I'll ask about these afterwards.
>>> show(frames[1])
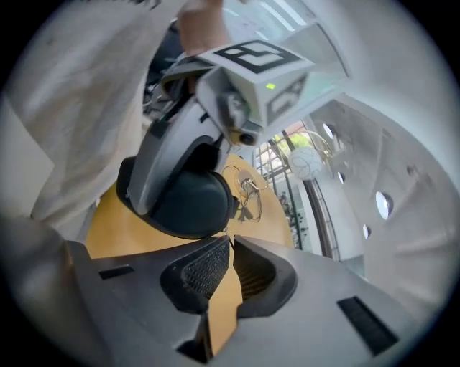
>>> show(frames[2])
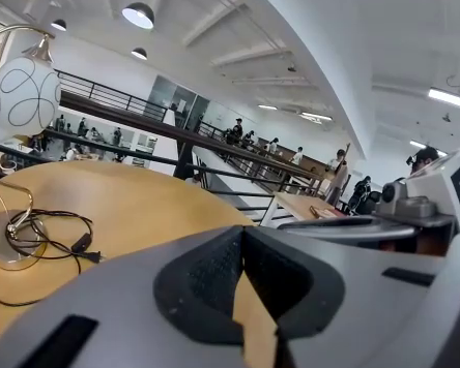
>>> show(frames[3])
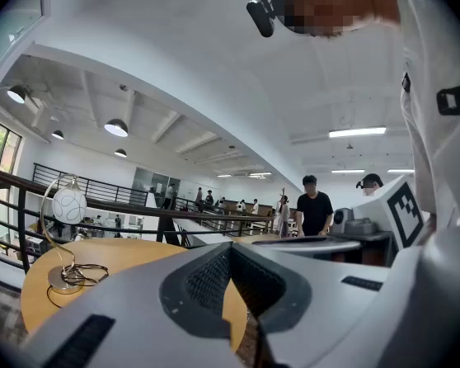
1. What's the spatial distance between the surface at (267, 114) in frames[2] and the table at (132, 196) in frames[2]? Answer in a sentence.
The real-world distance between the surface at (267, 114) in frames[2] and the table at (132, 196) in frames[2] is approximately 6.047 meters.
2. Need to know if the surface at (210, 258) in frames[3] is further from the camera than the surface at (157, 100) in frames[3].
no
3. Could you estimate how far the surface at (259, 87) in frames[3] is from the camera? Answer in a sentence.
Judging by eye, the surface at (259, 87) in frames[3] is 2.101 meters from the camera.
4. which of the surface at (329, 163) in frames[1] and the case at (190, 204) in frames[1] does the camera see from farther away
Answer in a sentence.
Given the surface at (329, 163) in frames[1] and the case at (190, 204) in frames[1], the farther one from the lens is the surface at (329, 163) in frames[1].
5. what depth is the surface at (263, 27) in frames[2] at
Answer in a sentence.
The z-distance from the camera to the surface at (263, 27) in frames[2] is 2.088 meters.
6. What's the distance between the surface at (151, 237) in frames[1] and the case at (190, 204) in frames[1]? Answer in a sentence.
Taking depth into account, the surface at (151, 237) in frames[1] and the case at (190, 204) in frames[1] are 0.206 meters apart.
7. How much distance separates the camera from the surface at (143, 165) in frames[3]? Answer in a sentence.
The surface at (143, 165) in frames[3] is at a depth of 4.932 meters.
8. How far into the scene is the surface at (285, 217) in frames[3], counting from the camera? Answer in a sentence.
Seen from the camera, the surface at (285, 217) in frames[3] lies at a depth of 2.536 meters.
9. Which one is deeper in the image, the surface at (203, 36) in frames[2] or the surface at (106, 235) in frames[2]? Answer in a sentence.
Between the surface at (106, 235) in frames[2] and the surface at (203, 36) in frames[2], the more distant from the lens is the surface at (203, 36) in frames[2].
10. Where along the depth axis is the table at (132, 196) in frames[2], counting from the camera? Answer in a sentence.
The table at (132, 196) in frames[2] sits 0.545 meters from the camera.
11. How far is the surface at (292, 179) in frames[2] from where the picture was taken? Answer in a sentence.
Seen from the camera, the surface at (292, 179) in frames[2] lies at a depth of 3.304 meters.
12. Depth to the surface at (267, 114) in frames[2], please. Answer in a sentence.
Along the camera's viewing axis, the surface at (267, 114) in frames[2] is 5.589 meters out.
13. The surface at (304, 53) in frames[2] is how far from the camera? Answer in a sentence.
The surface at (304, 53) in frames[2] appears at a camera distance of 1.121 meters.
